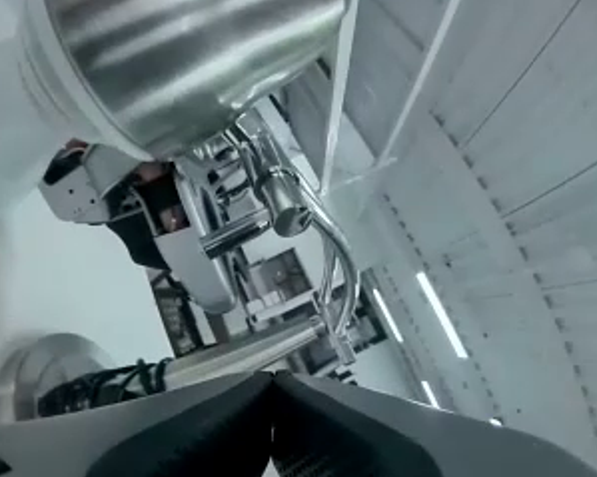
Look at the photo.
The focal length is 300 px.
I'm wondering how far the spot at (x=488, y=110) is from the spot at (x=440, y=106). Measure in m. 0.55
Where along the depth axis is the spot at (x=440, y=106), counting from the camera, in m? 2.47
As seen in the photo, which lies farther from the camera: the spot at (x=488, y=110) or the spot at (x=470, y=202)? spot at (x=470, y=202)
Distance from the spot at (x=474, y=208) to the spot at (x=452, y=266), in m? 1.19
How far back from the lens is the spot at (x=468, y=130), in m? 2.29
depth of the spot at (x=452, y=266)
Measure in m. 3.58
